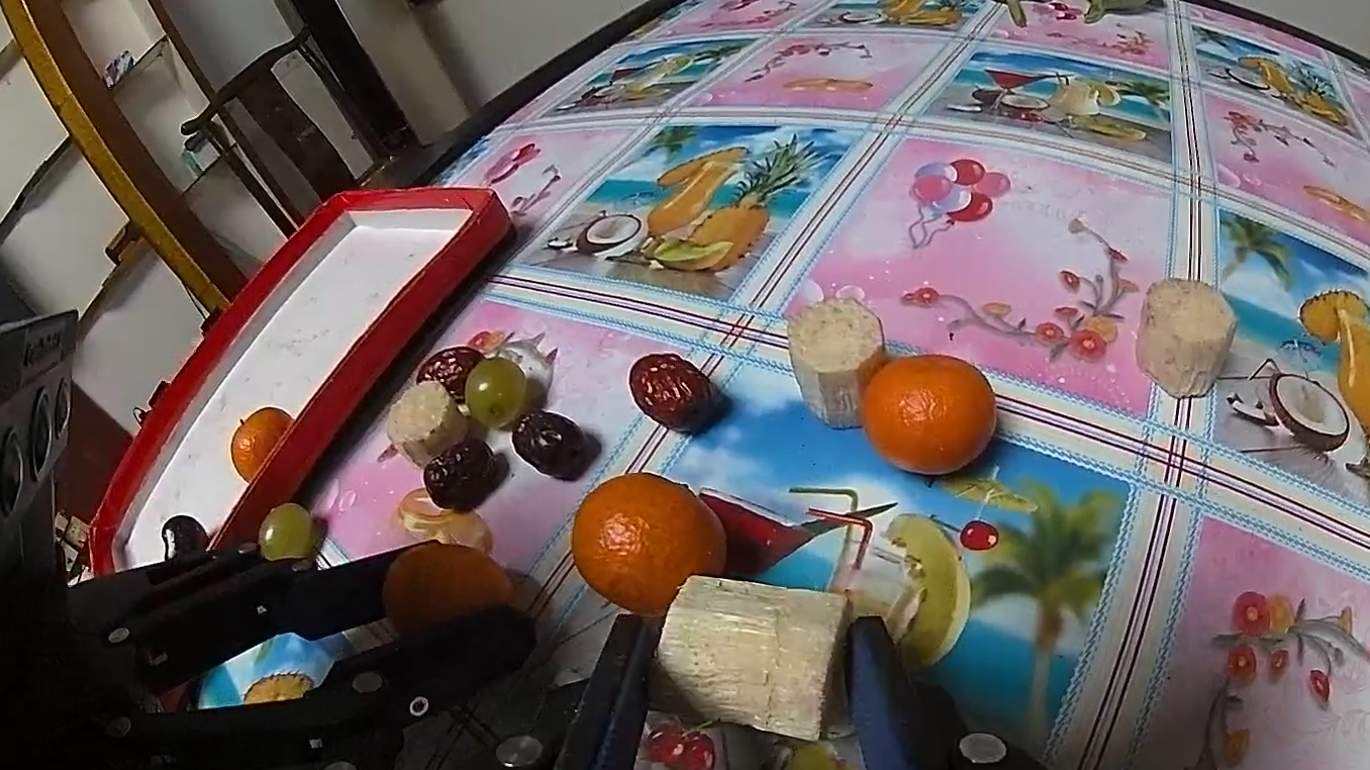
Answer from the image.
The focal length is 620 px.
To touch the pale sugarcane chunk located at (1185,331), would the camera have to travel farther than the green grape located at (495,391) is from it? no
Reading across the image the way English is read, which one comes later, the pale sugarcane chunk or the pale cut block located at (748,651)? the pale sugarcane chunk
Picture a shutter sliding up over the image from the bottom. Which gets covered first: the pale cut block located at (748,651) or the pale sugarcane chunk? the pale cut block
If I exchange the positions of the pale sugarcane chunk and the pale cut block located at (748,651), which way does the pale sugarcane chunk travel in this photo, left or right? left
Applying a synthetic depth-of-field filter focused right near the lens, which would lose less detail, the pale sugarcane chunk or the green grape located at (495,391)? the pale sugarcane chunk
